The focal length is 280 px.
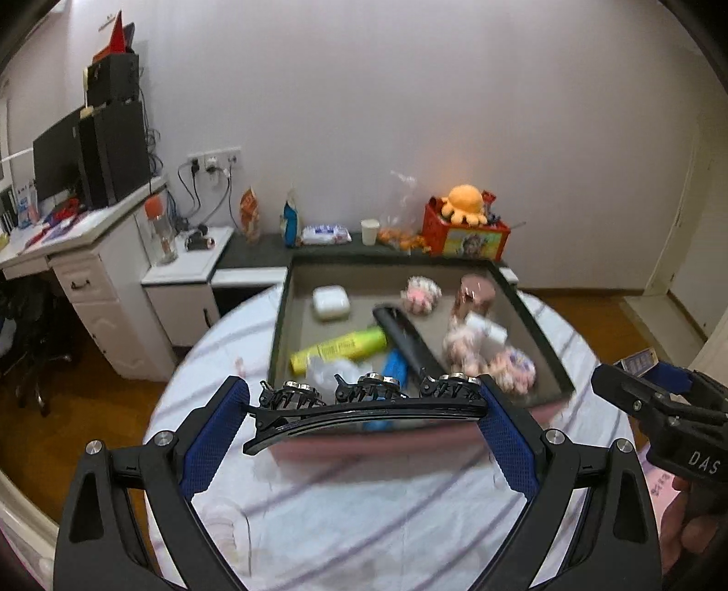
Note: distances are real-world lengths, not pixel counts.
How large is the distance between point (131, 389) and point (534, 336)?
4.699 feet

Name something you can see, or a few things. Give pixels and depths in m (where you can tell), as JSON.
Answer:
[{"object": "red toy box", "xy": [467, 234], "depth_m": 1.027}, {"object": "yellow highlighter", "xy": [338, 348], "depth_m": 0.285}, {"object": "white desk", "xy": [88, 254]}, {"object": "black remote", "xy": [407, 339], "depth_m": 0.288}, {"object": "white earbud case", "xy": [330, 302], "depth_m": 0.333}, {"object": "pink box", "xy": [542, 346], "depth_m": 0.261}]

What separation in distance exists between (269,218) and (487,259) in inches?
39.09

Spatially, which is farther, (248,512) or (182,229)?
(182,229)

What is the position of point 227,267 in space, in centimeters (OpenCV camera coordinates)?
(-50.2, -10.5, 95.5)

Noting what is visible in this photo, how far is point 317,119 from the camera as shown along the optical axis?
91.3 centimetres

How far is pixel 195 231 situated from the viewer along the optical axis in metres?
1.000

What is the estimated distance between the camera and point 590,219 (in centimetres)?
129.6

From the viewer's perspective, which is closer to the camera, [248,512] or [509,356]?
[248,512]

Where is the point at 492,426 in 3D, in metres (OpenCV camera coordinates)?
(0.047, 0.047, 0.088)

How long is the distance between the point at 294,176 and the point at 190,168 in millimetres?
456

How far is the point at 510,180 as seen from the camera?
1.129 m

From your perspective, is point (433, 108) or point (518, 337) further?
point (433, 108)

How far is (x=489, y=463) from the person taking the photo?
207 millimetres

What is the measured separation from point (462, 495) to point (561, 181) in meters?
1.556

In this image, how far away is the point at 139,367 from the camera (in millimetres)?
885

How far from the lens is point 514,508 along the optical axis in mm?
168

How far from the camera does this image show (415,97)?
2.914 feet
